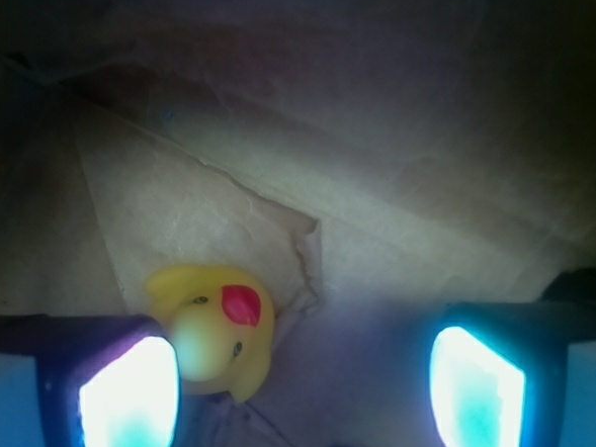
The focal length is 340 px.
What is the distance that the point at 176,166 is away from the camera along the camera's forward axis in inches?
3.73

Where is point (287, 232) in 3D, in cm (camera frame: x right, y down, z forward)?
(-0.3, 0.2, 9.4)

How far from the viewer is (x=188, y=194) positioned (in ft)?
0.309

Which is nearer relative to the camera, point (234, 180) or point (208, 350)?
point (208, 350)

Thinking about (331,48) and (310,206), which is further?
(310,206)

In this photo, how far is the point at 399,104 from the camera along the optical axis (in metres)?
0.081

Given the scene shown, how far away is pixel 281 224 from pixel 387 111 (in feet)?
0.133

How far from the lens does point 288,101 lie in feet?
0.291

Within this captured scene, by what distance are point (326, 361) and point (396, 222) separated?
0.043 m

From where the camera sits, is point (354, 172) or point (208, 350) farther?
point (354, 172)

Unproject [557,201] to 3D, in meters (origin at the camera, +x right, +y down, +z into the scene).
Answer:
(0.067, -0.006, 0.083)

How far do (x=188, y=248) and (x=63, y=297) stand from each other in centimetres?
3.9

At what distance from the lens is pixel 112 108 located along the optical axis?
95 millimetres

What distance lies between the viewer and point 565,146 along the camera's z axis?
0.242 ft

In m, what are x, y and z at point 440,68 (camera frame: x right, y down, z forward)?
(0.031, -0.033, 0.071)

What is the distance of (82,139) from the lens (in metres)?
0.094

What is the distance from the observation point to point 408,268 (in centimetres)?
9.5

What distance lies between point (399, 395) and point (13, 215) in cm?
12.4

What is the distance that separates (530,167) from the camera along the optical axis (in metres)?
0.080

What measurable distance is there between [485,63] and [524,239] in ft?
0.164

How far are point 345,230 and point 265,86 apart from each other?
0.147ft
